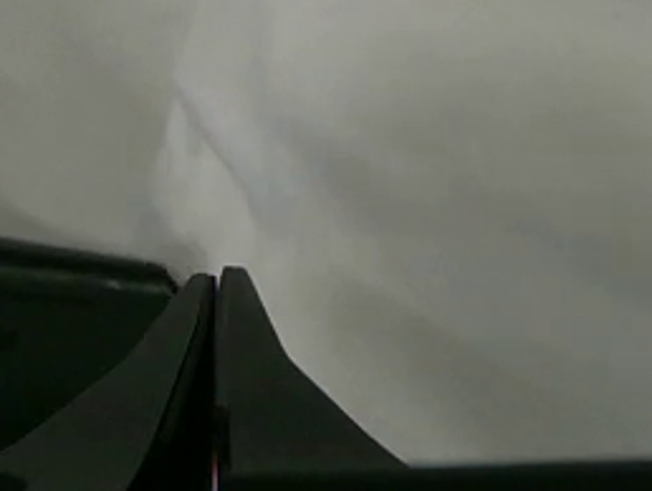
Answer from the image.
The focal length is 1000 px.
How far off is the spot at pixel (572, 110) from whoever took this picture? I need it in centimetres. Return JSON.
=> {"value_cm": 18.4}
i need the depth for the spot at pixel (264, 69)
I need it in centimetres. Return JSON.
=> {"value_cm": 22.5}
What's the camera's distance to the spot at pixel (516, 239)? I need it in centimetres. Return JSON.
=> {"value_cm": 19.3}
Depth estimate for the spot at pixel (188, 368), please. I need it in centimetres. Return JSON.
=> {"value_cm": 10.6}
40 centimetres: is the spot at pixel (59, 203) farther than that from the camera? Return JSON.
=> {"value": false}
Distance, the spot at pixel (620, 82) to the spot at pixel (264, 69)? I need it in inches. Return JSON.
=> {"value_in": 3.2}
